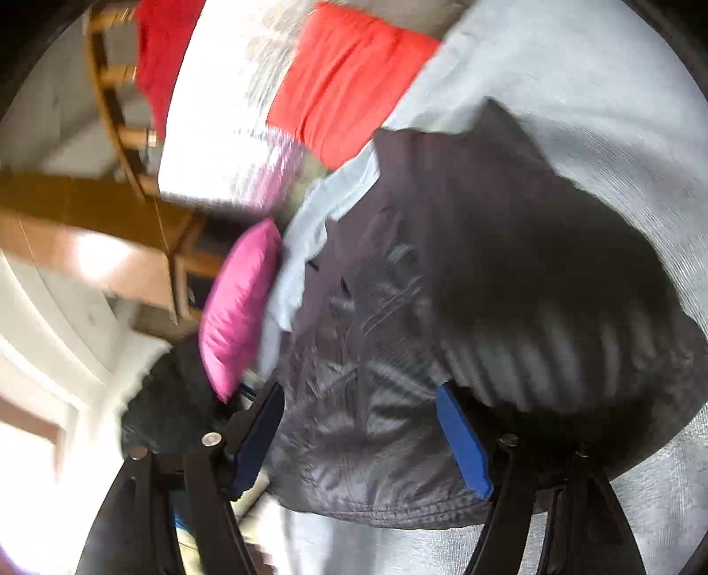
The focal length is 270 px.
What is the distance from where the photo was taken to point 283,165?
2.497 ft

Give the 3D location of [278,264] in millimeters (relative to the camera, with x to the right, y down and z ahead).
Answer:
(-171, -95, 555)

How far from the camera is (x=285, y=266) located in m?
0.539

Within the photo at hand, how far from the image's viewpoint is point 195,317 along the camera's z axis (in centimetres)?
106.0

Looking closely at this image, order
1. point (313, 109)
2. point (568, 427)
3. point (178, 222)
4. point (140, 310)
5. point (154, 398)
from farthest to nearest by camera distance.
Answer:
point (140, 310), point (178, 222), point (154, 398), point (313, 109), point (568, 427)

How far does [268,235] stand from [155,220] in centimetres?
61.5

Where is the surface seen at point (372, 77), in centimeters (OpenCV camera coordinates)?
(2.6, -44.9, 38.6)

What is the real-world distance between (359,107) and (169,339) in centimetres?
426.7

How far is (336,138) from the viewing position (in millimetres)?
510

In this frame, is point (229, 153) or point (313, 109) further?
point (229, 153)

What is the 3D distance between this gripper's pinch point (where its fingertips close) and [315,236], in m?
0.388

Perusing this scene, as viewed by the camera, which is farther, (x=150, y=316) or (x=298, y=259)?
(x=150, y=316)

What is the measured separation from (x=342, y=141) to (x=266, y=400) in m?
0.566

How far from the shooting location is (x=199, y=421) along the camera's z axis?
2.042 feet

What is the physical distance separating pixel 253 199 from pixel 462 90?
815 millimetres

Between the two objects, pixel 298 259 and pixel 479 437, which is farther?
pixel 298 259

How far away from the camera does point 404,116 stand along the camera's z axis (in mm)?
315

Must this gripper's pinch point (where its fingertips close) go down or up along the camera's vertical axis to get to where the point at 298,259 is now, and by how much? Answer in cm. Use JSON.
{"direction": "up", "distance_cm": 13.2}

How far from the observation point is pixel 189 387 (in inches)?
26.21

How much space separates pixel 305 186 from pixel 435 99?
676 millimetres

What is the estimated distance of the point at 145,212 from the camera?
2.570ft

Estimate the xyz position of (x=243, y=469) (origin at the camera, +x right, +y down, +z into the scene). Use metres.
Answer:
(-0.036, 0.049, 0.068)

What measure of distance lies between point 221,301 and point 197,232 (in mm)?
506

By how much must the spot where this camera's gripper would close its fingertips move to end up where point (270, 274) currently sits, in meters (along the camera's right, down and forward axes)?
(-0.183, -0.109, 0.410)

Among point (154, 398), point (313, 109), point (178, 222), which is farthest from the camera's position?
point (178, 222)

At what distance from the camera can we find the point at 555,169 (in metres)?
0.113

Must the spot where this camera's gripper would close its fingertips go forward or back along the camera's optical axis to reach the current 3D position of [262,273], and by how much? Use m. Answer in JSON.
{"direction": "forward", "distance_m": 0.383}
